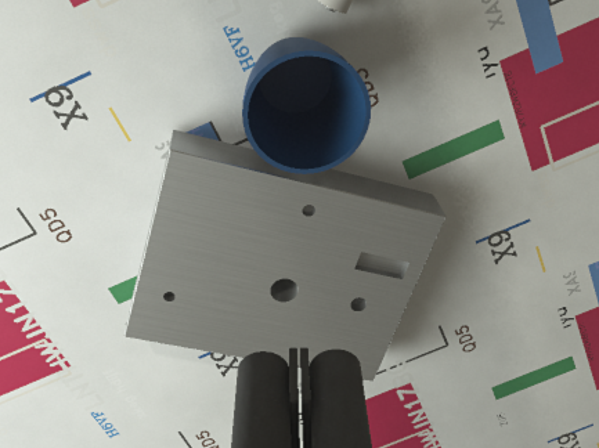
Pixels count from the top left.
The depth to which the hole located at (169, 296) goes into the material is 0.6 centimeters.
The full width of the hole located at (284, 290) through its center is 1.4 centimeters.
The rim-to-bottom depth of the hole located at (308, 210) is 0.4 centimeters.
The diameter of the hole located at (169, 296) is 0.6 centimeters.
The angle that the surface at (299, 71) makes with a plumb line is 90°.
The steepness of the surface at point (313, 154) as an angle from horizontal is 85°.
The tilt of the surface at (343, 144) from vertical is 4°.
